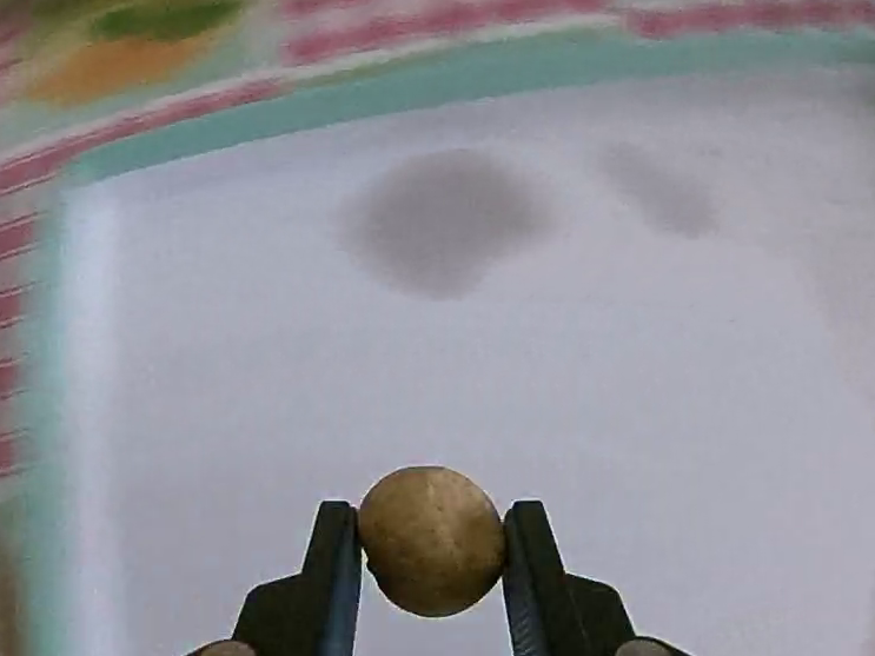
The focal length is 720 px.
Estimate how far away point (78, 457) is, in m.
0.18
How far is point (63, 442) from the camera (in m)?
0.17
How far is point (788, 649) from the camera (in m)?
0.16
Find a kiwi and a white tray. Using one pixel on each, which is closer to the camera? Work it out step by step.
Kiwi: at (430, 557), depth ≈ 10.2 cm
White tray: at (663, 296), depth ≈ 19.6 cm
Comparison: 10.2 < 19.6
Answer: kiwi
